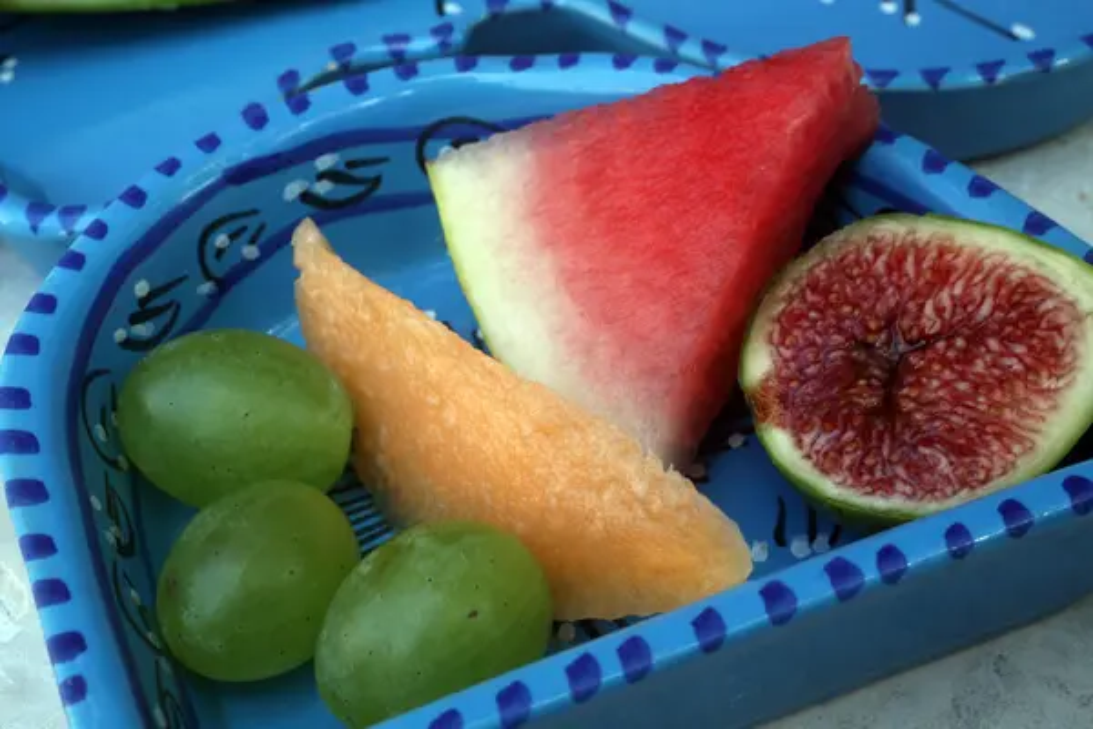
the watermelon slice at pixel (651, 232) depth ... 21.8 centimeters
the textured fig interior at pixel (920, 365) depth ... 20.7 centimeters
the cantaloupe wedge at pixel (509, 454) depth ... 19.7 centimeters
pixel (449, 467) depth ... 20.3 centimeters
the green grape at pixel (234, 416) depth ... 19.7 centimeters
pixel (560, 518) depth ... 19.4 centimeters
